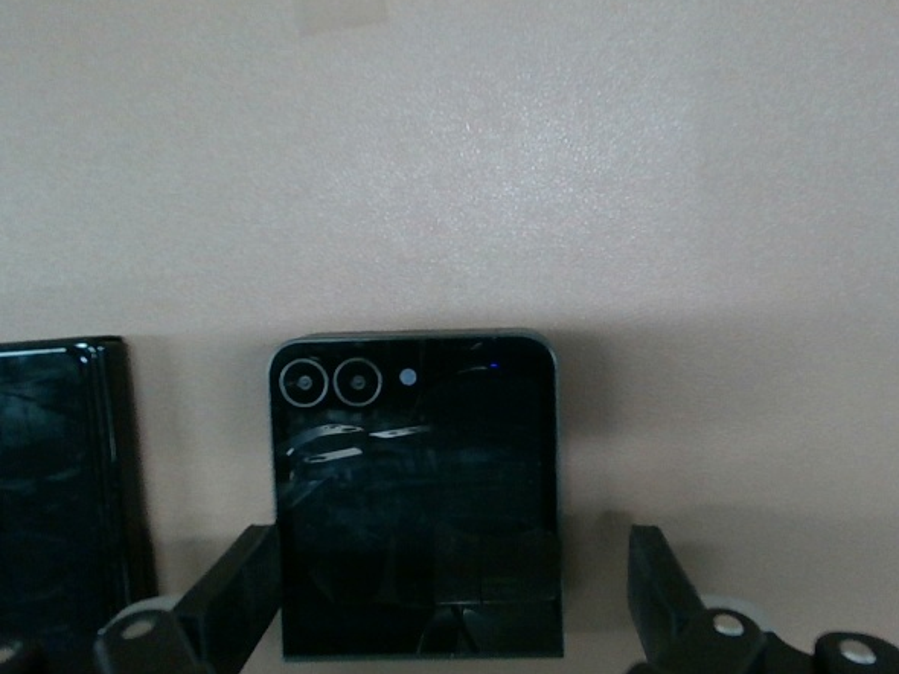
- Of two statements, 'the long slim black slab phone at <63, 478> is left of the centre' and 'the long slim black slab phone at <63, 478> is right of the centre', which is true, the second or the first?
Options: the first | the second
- the first
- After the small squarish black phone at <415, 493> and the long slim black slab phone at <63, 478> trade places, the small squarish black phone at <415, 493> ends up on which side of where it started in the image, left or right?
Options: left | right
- left
